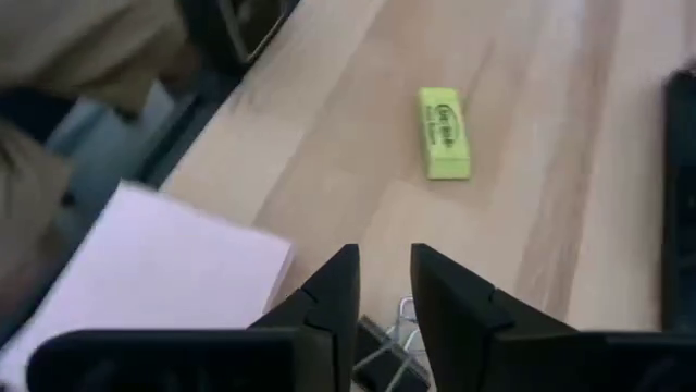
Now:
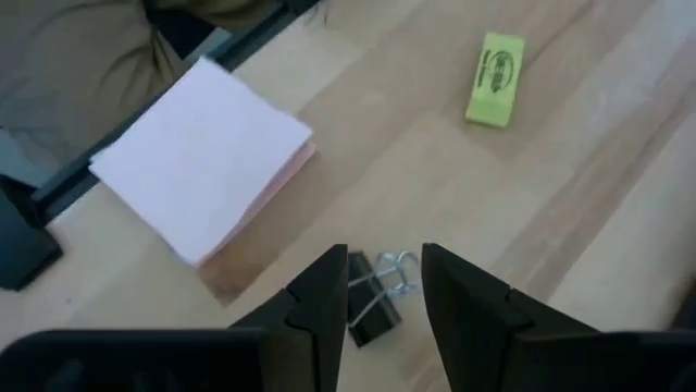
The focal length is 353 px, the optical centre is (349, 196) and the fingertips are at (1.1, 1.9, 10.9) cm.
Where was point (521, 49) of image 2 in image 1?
[455, 99]
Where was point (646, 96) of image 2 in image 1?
[565, 118]
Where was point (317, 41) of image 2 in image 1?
[249, 129]
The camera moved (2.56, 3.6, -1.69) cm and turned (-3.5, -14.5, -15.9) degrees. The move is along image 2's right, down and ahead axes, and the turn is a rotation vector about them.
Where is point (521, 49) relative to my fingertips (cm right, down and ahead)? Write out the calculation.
Match in image 1: (455, 99)
Lens distortion: small
Corrected for the turn = (455, 99) rotated by (3.5, 14.5, 15.9) degrees = (596, 113)
Parallax in x = 596 − 521 = 75 px
Pixels from centre = 596 − 349 = 247 px
Depth = (focal length × move right − pixels from centre × move ahead) / parallax = (353 × 2.56 − 247 × (-1.69)) / 75 = (903.68 − (-417.43)) / 75 = 1321.11 / 75 = 17.6 cm
Right of the camera = (x − centre x) × depth / focal length = (521 − 349) × 17.6 / 353 = 8.6 cm
Down from the camera = (y − centre y) × depth / focal length = (49 − 196) × 17.6 / 353 = -7.3 cm
Offset = (right, down, depth) − fingertips = (8.6, -7.3, 17.6) − (1.1, 1.9, 10.9) = (7.5, -9.2, 6.7) cm
If I closed now, would that point be between the fingertips? no
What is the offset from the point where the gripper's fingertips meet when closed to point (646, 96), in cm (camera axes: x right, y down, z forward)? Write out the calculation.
Match in image 1: (565, 118)
Lens distortion: small
Corrected for the turn = (565, 118) rotated by (3.5, 14.5, 15.9) degrees = (739, 167)
Parallax in x = 739 − 646 = 93 px
Pixels from centre = 739 − 349 = 390 px
Depth = (focal length × move right − pixels from centre × move ahead) / parallax = (353 × 2.56 − 390 × (-1.69)) / 93 = (903.68 − (-659.1)) / 93 = 1562.78 / 93 = 16.8 cm
Right of the camera ≈ 14.3 cm
Down from the camera ≈ -4.8 cm
Offset = (right, down, depth) − fingertips = (14.3, -4.8, 16.8) − (1.1, 1.9, 10.9) = (13.2, -6.7, 5.9) cm
If I closed now, would that point be between the fingertips? no
